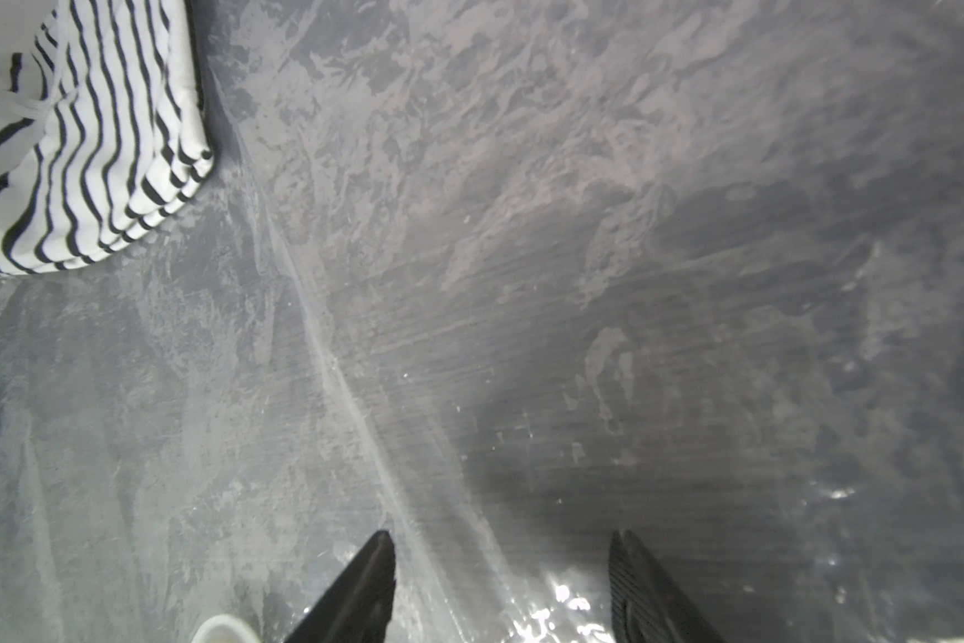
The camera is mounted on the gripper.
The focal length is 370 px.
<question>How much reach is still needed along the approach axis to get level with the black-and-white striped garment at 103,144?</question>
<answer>0.177 m</answer>
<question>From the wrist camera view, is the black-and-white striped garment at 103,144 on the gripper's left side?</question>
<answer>yep</answer>
